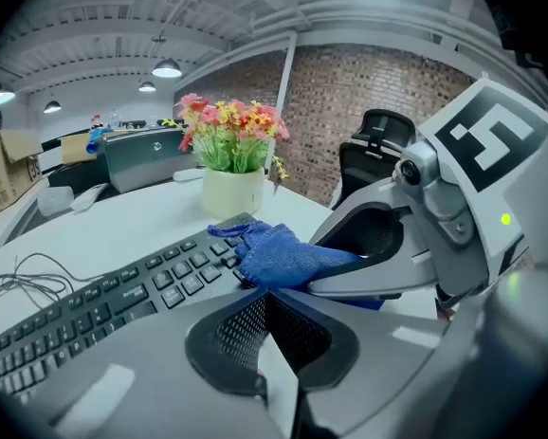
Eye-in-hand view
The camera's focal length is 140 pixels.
Question: The cloth near <278, 252>: less than 70 mm from camera?
a. Yes b. No
Answer: b

Question: What depth would a depth sensor at the camera report for the point at <284, 182>?
a. 4283 mm b. 1176 mm c. 2245 mm
Answer: c

Question: Check whether the distance from the camera to the point at <256, 120> is below 360 mm.
a. No b. Yes
Answer: b

